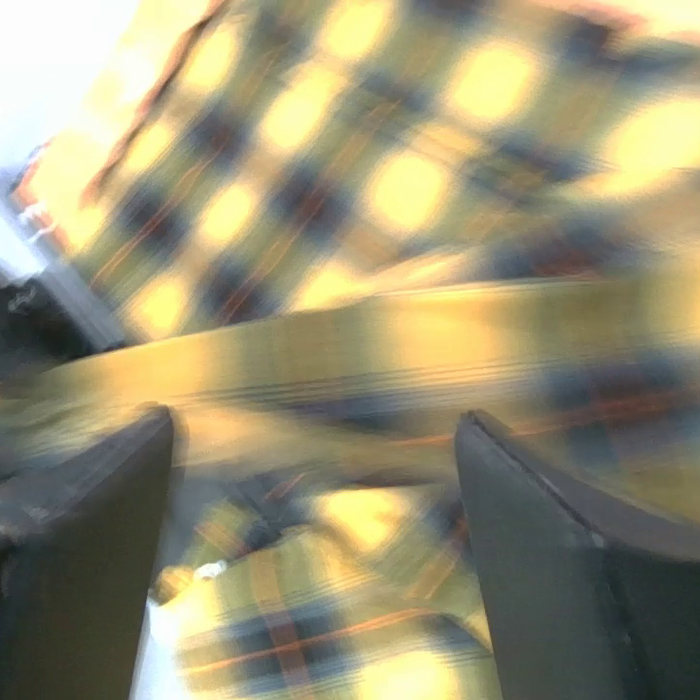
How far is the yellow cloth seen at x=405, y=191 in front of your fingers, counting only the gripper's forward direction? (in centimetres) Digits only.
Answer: 31.0
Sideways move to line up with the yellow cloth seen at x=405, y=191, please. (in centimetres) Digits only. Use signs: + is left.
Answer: -6.6
